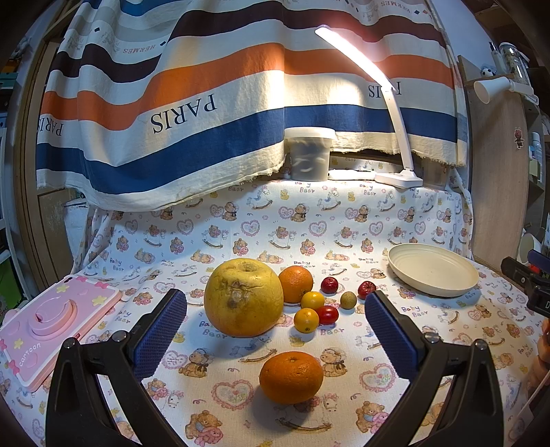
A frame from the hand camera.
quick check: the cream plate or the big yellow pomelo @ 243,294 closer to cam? The big yellow pomelo
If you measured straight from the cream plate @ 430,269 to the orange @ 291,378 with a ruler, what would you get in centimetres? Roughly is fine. 35 cm
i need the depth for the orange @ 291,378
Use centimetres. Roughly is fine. 12 cm
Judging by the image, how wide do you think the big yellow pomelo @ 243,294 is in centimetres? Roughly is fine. 8 cm
